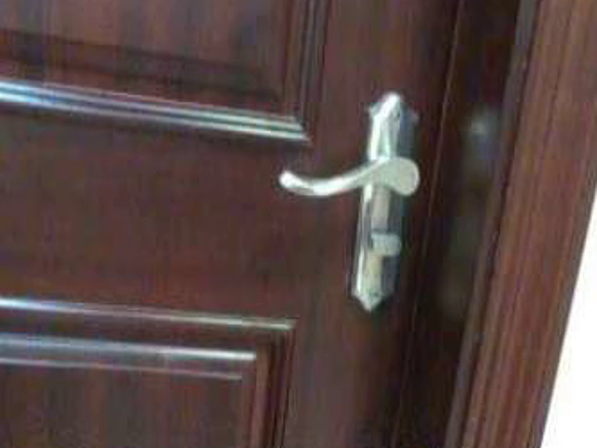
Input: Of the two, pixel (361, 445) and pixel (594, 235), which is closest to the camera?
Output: Pixel (594, 235)
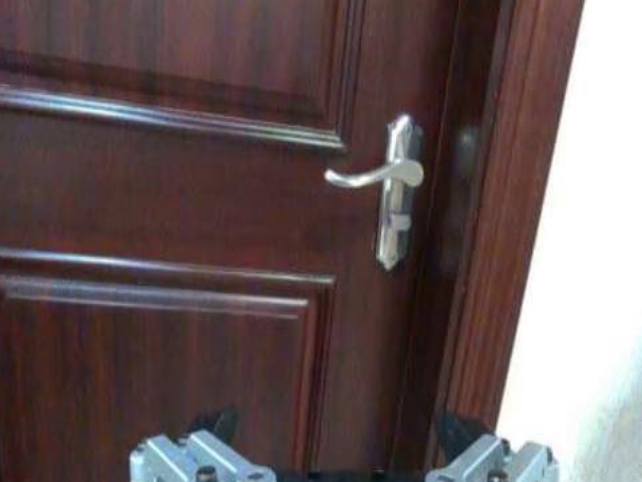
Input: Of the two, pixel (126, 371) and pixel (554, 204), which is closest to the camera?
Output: Pixel (554, 204)
